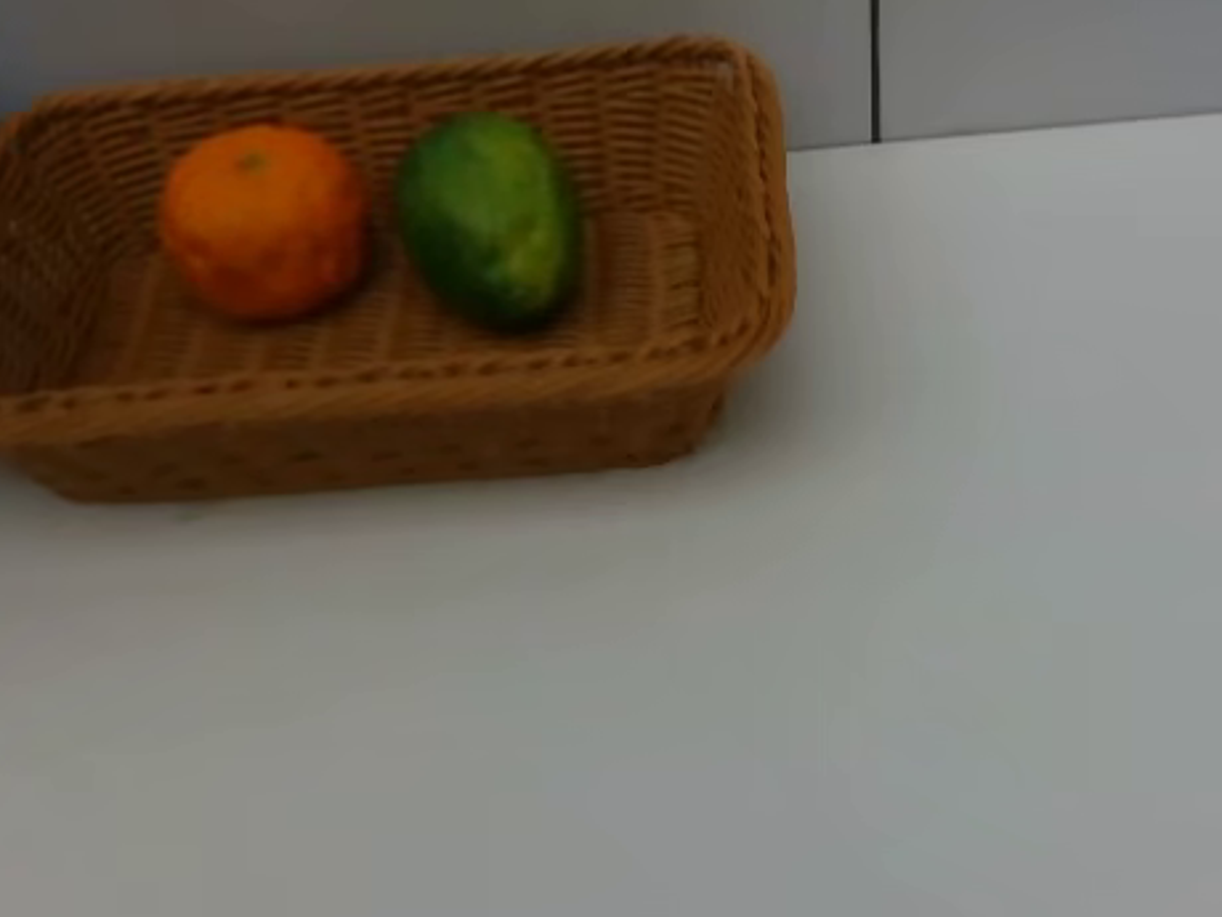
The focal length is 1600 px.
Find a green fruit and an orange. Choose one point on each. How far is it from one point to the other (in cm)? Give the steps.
Green fruit: pixel (490, 213), depth ≈ 55.6 cm
Orange: pixel (266, 205), depth ≈ 57.0 cm
Gap in the image plane ≈ 8.1 cm
Depth gap = 57.0 - 55.6 = 1.4 cm
Straight-line distance = sqrt(gap in the image plane^2 + depth gap^2) = sqrt(8.1^2 + 1.4^2) = 8.2 cm
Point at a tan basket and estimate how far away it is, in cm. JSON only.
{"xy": [49, 346], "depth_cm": 58.7}
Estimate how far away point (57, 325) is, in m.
0.60
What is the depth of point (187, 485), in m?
0.53
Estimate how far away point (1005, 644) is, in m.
0.47
